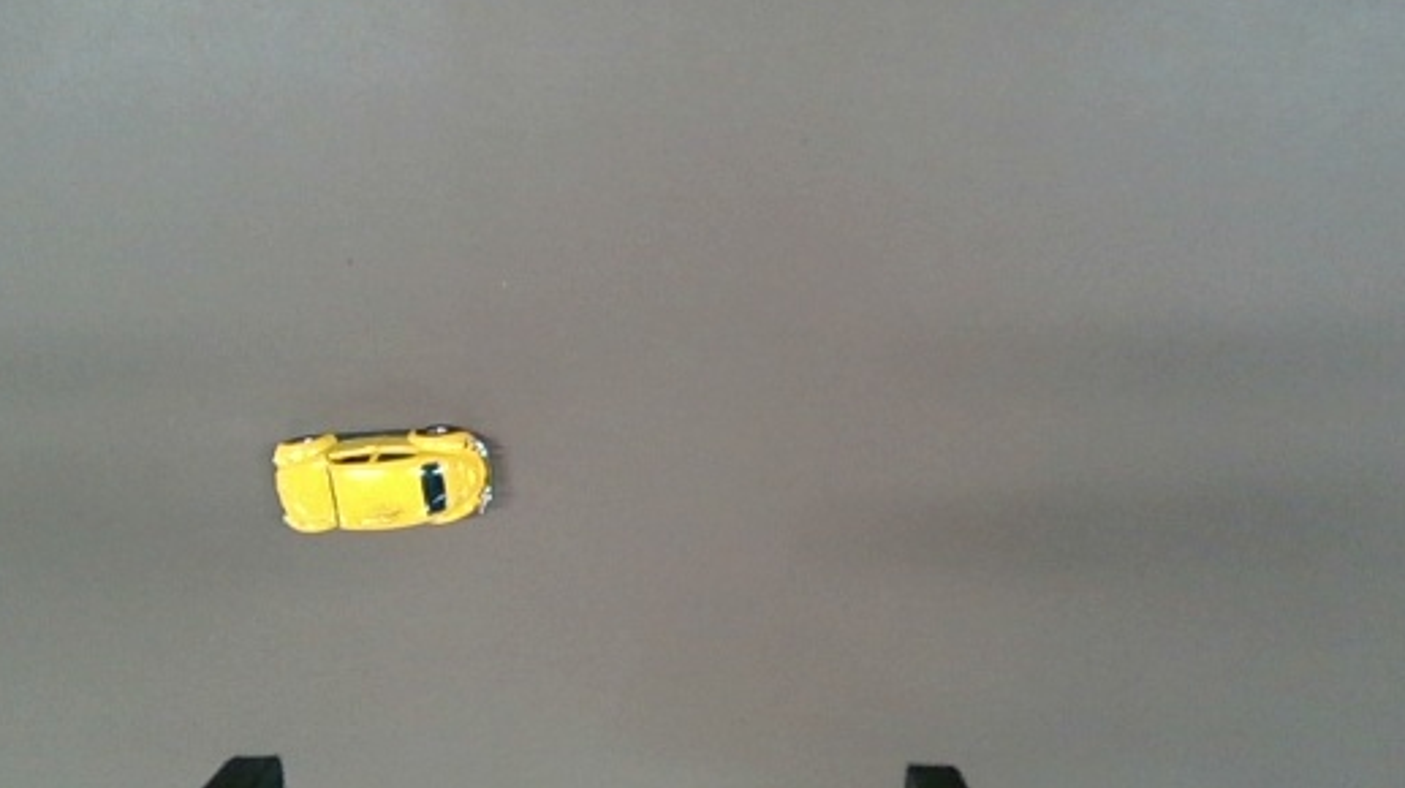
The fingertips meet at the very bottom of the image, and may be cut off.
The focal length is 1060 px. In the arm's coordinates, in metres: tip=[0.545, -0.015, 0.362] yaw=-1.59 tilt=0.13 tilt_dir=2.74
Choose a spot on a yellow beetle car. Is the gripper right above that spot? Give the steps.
Yellow beetle car: at (373, 479)
Spot straight below the gripper: (678, 351)
Error right in the image ~ -0.145 m
Error up in the image ~ -0.055 m
Image right, in the arm's axes = (cos(yaw), sin(yaw)) = (cos(-1.59), sin(-1.59)) = (-0.019, -1.000)
Image up, in the arm's axes = (-sin(yaw), cos(yaw)) = (1.000, -0.019)
Move = error right * image right + error up * image up = -0.145 * (-0.019, -1.000) + (-0.055) * (1.000, -0.019) = (-0.052, 0.146) m
Target = tip + move = (0.545, -0.015) + (-0.052, 0.146) = (0.493, 0.131) m
Distance to move = sqrt((-0.052)**2 + 0.146**2) = 0.155 m
Lined up (within 0.02 m)? 0.155 >= 0.02, so no
